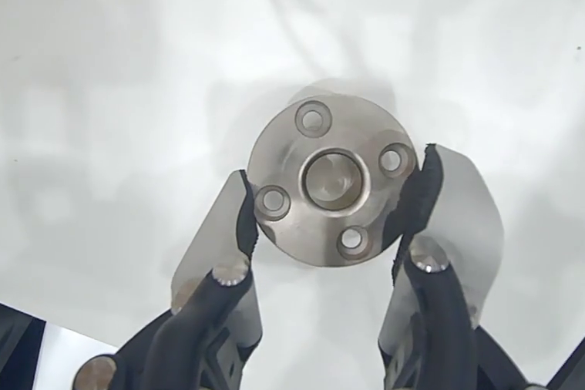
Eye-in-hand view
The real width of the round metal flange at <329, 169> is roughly 4.5cm.
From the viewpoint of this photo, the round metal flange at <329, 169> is 10.8cm away.
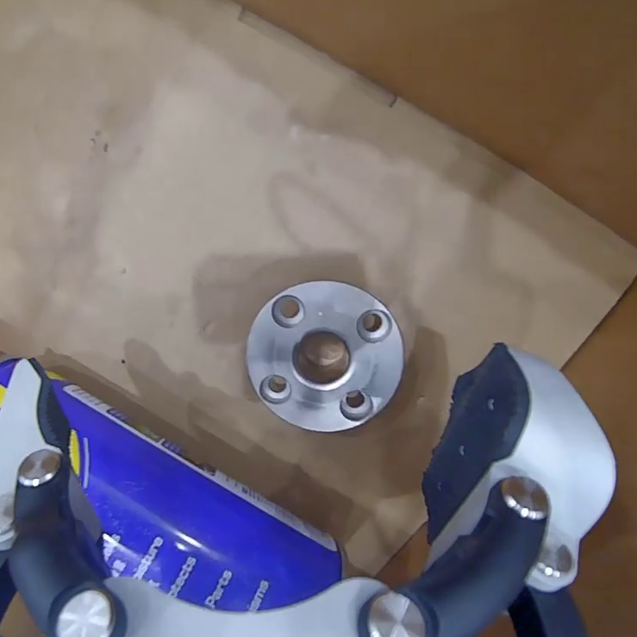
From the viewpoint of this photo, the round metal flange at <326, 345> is 14.9cm away.
